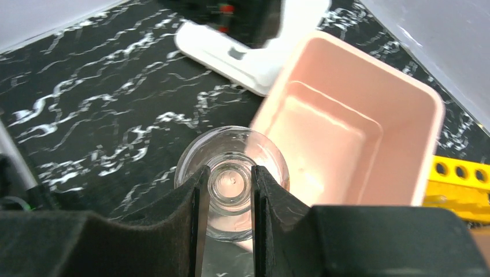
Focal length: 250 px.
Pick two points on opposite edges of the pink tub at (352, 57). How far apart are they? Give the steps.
Physical span ≈ 21.2 cm
Edge pixels: (269, 93), (426, 176)
Span in pixels = √((426 - 269)² + (176 - 93)²) = 178 px
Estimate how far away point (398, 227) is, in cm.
3.3
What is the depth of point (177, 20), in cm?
48.4
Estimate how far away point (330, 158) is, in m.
0.438
